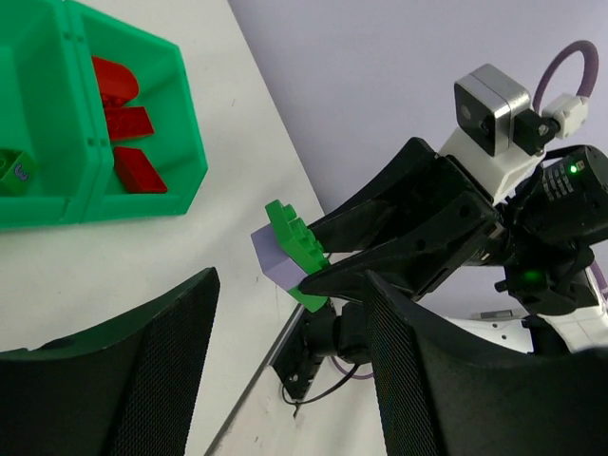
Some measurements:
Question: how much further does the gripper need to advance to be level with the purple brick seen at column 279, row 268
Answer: It's 1.7 inches.

